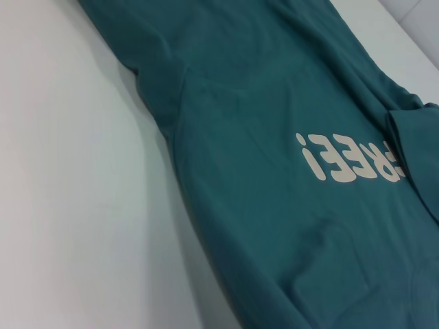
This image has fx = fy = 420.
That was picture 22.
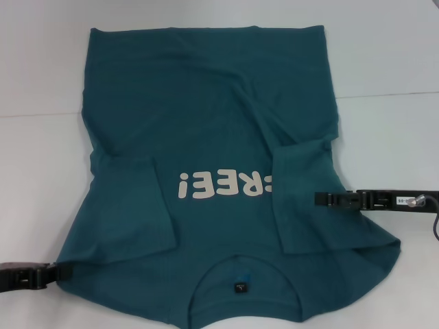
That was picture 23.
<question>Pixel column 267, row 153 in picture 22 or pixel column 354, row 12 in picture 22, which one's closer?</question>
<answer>pixel column 267, row 153 in picture 22</answer>
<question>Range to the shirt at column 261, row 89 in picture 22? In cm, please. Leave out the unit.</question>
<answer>38.7</answer>
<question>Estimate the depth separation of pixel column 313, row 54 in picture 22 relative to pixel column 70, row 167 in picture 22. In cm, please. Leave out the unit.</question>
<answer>28.3</answer>
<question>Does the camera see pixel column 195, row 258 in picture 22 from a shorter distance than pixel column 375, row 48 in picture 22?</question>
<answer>Yes</answer>
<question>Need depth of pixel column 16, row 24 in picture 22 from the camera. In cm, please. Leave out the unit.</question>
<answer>27.3</answer>
